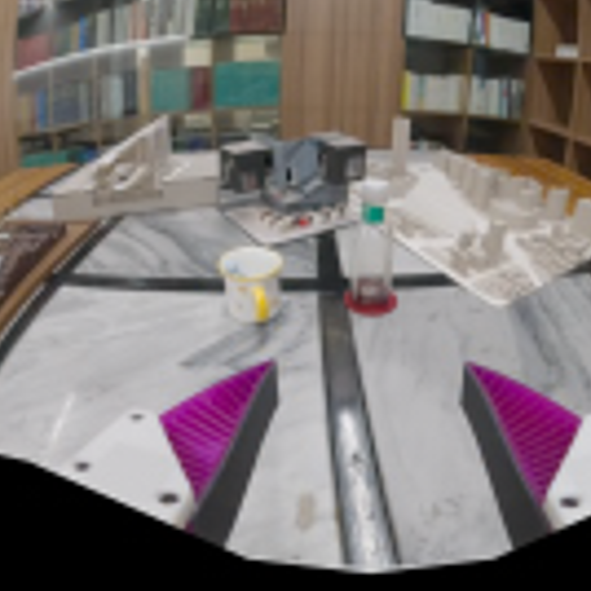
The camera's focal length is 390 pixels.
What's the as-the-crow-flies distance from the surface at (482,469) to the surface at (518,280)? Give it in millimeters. 448 millimeters
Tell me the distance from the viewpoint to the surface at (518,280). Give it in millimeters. 664 millimeters
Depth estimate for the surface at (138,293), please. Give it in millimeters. 690 millimeters
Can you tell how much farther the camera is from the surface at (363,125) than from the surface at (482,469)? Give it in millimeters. 1902 millimeters
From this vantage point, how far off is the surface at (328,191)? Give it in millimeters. 905 millimeters
